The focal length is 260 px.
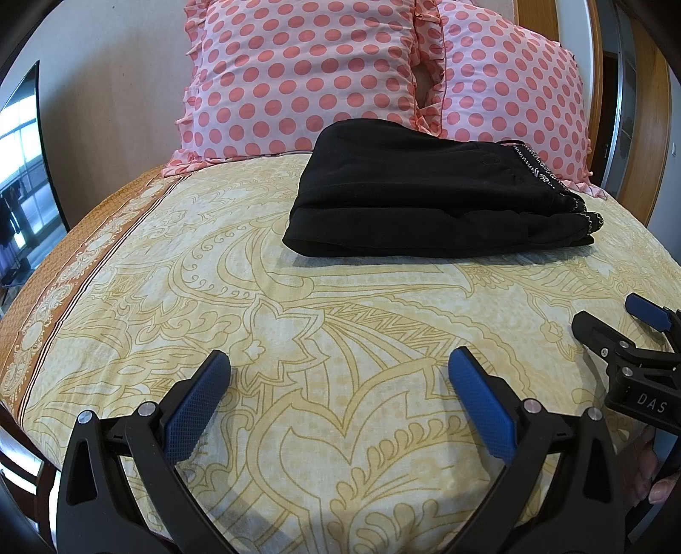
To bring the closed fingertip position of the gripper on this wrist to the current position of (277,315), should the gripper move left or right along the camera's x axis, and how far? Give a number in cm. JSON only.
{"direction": "left", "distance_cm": 3.6}

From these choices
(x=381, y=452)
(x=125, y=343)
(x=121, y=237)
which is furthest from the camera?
(x=121, y=237)

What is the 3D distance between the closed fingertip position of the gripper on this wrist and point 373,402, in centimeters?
3.4

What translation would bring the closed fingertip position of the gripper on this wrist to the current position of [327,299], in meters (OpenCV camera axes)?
(-0.008, -0.023, 0.025)

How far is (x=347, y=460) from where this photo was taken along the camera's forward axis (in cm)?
8.8

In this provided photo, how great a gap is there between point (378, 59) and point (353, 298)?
42.6cm

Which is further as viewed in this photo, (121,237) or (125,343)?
(121,237)

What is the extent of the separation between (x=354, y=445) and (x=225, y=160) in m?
0.469

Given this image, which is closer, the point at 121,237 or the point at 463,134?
the point at 121,237

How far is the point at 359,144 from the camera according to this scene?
0.254m

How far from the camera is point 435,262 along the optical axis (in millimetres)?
178

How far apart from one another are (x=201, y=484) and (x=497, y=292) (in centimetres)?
19.9

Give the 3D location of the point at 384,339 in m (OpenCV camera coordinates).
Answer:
(0.023, 0.031, 0.133)

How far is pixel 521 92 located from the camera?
0.303 m

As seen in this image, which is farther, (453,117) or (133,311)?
(453,117)

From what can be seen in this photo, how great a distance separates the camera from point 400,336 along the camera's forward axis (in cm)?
13.4

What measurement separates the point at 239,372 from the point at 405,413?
0.267 feet

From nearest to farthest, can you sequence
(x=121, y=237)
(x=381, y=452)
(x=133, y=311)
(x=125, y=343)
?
(x=381, y=452), (x=125, y=343), (x=133, y=311), (x=121, y=237)

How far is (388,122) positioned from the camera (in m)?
0.295

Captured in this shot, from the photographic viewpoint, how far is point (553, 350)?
116 millimetres

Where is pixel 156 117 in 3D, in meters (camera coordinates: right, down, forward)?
(-0.452, -0.396, 0.431)

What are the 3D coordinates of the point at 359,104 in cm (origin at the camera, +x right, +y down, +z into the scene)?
(2.9, -28.3, 35.8)

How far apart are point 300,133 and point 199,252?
0.936ft

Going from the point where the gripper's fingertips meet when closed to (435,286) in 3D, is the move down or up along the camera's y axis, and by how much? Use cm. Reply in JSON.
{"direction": "up", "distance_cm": 3.0}

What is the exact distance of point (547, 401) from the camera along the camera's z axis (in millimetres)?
94

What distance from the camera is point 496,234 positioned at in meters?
0.168

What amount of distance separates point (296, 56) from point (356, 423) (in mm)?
489
